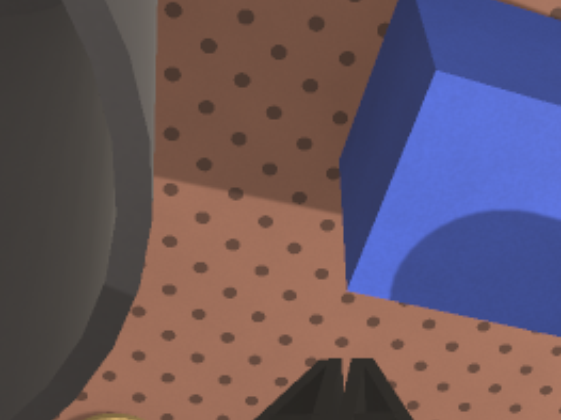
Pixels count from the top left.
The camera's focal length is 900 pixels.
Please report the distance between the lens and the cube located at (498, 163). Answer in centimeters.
It's roughly 14 centimeters from the lens.
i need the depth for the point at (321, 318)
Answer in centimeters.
Looks like 22 centimeters.
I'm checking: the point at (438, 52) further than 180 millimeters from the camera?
No.
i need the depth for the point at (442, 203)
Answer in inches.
Roughly 6 inches from the viewpoint.
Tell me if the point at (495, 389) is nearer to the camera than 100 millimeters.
No.
